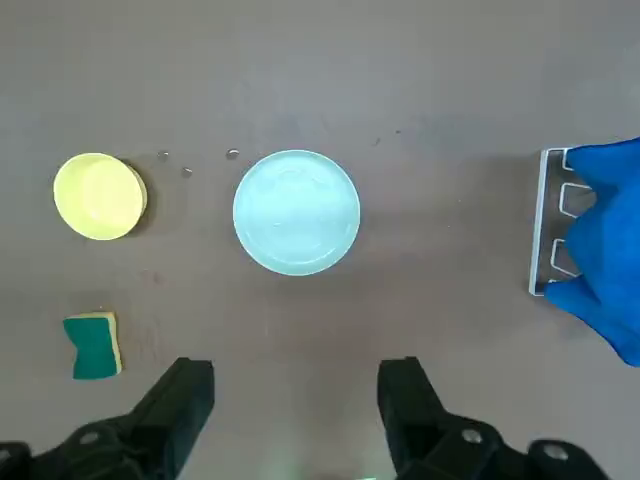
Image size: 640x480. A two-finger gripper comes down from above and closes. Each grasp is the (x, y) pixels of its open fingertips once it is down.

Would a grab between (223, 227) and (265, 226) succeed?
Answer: Yes

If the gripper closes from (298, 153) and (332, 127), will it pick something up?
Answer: No

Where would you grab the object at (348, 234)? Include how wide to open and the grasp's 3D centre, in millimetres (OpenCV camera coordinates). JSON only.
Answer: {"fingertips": [[300, 287], [306, 242]], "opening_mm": 72, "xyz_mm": [-29, 32, 594]}

